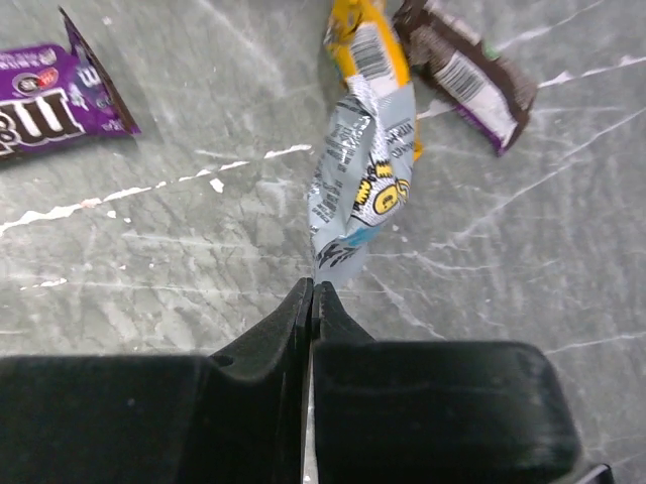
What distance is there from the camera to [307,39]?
251 millimetres

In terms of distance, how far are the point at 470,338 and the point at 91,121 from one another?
0.283m

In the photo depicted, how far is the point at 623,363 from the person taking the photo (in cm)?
35.4

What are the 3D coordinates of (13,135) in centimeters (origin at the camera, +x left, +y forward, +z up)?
(15.1, 18.7, 4.9)

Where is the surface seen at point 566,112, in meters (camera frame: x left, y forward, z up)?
(-0.192, 0.319, 0.103)

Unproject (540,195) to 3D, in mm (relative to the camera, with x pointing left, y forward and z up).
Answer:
(-168, 315, 35)

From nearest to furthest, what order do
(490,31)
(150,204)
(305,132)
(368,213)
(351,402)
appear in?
(351,402) < (368,213) < (150,204) < (305,132) < (490,31)

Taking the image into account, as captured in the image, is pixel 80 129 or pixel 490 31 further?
pixel 490 31

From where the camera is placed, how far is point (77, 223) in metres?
0.216

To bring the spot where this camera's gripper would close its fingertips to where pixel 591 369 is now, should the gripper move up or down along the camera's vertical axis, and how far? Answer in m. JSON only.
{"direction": "down", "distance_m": 0.097}

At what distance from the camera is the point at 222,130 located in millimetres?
237

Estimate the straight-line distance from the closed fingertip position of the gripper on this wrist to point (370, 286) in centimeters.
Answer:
12.8

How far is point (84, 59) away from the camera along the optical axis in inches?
7.48

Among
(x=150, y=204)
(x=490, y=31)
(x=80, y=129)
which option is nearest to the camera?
(x=80, y=129)

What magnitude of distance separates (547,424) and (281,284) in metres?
0.228

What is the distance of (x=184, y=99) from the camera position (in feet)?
0.754

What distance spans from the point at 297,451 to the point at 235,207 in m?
0.189

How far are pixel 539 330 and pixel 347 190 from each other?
262mm

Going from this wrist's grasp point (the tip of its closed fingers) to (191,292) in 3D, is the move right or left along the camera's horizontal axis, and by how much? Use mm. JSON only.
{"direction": "left", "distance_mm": 80}

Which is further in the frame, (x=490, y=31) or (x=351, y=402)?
(x=490, y=31)

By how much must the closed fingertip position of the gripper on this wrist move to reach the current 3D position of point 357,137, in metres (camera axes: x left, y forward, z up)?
(-0.013, -0.012, 0.052)

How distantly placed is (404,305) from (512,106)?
0.530ft

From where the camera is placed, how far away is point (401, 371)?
33 millimetres

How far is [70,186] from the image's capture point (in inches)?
8.43

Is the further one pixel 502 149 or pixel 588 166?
pixel 588 166

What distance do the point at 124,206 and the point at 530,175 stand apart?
0.289 meters

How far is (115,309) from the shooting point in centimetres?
22.4
